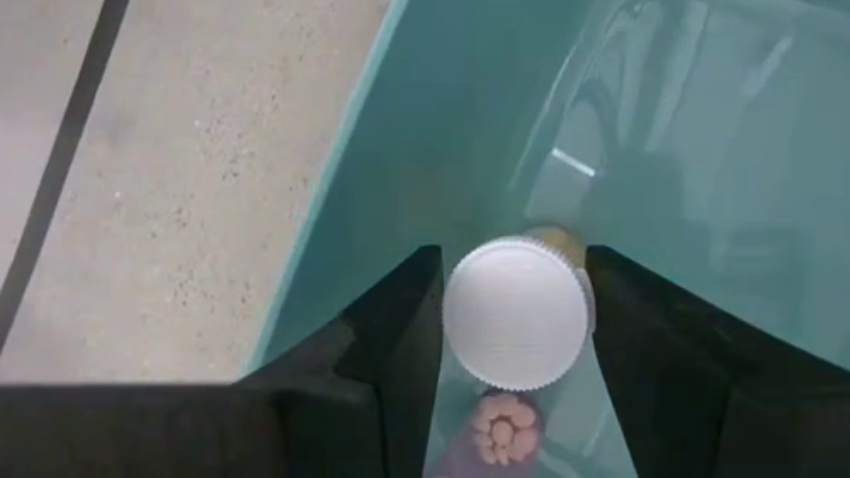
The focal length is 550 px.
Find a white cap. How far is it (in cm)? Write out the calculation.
Pixel: (517, 296)
Endpoints: (451, 278), (580, 348)
Apparent size = sqrt((580 - 451)^2 + (348 - 278)^2) = 147 px
Real size ≈ 2.5 cm
Distance from the camera = focal length * real size / apparent size = 550 * 2.5 / 147 = 9.4 cm
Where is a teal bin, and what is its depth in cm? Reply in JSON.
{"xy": [687, 68], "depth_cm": 15.0}
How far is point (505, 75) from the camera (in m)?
0.135
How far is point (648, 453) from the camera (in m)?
0.079
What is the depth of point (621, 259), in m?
0.099
